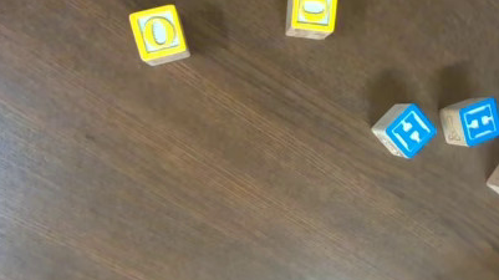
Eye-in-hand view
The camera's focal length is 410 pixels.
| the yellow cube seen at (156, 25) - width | 3.1 cm |
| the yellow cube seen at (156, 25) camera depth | 26.2 cm |
